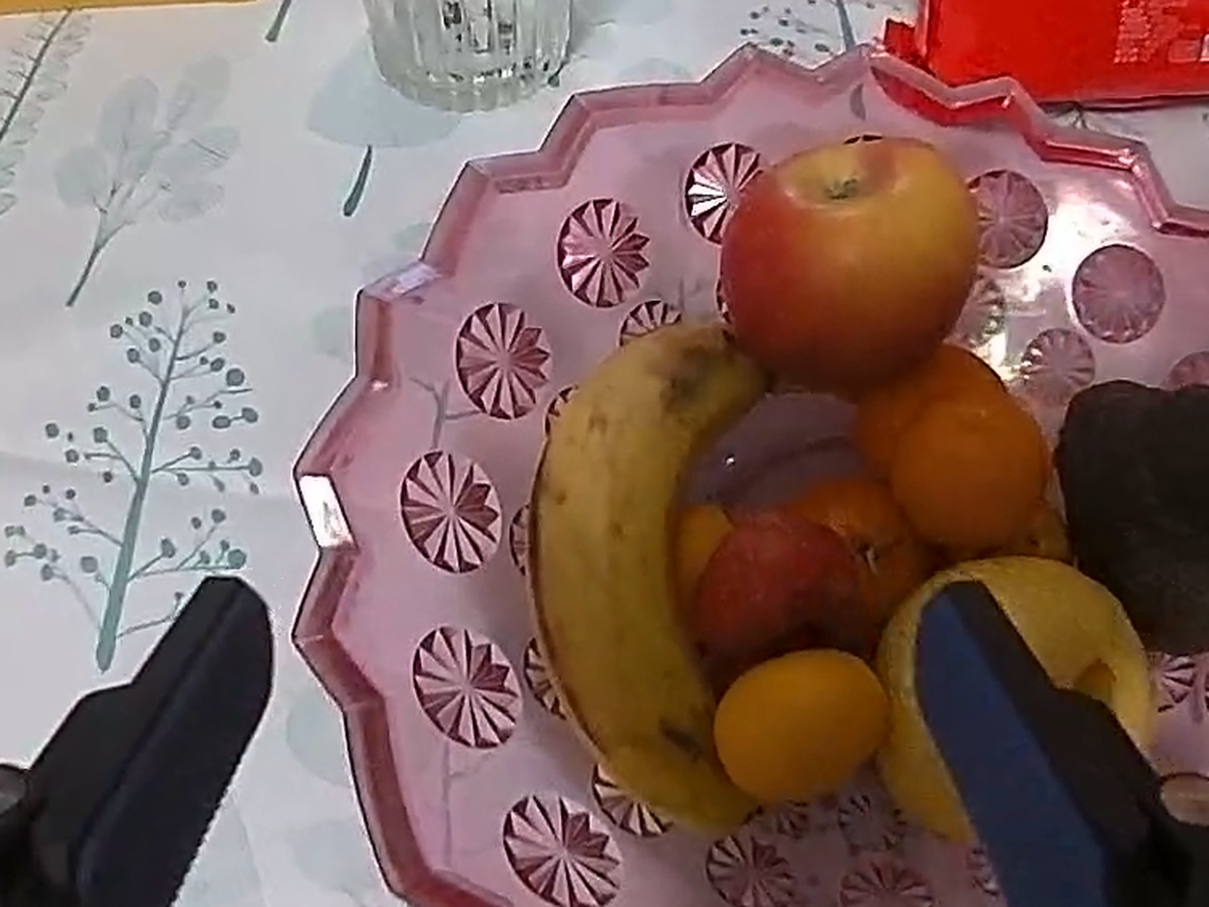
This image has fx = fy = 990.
need width of the red-yellow apple at pixel 849,251
Give it in inches. Tell me briefly.
Maybe 2.6 inches.
camera to the red-yellow apple at pixel 849,251 distance pls
Give it in inches. Tell me briefly.
That's 9.0 inches.
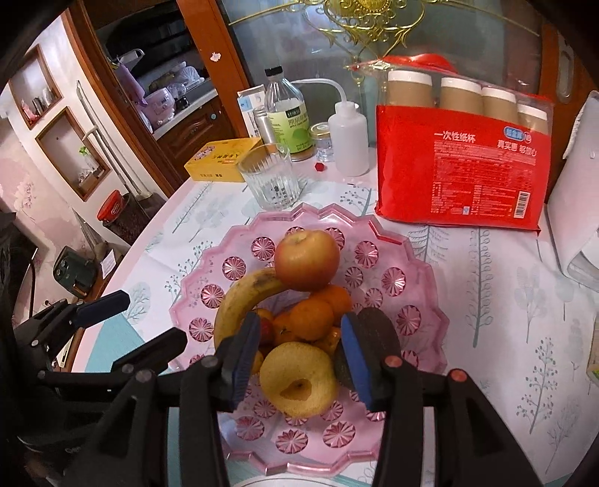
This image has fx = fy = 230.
need width of the orange at pixel 313,317
Give it in inches. Tell me briefly.
Maybe 1.5 inches.
camera to the orange at pixel 313,317 distance pls
Give it in inches. Tell me briefly.
That's 7.7 inches.
